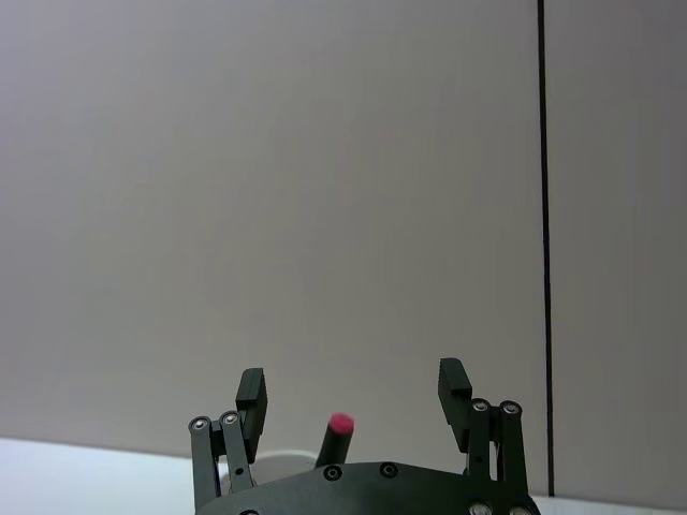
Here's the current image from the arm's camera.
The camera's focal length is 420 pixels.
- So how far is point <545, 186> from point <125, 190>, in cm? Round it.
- 38 centimetres
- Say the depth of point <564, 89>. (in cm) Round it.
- 29 centimetres
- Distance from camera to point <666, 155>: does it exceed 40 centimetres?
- Nope
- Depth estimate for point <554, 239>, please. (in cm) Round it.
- 32 centimetres
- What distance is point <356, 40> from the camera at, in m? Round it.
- 0.32 metres
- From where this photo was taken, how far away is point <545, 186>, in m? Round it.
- 0.31 metres
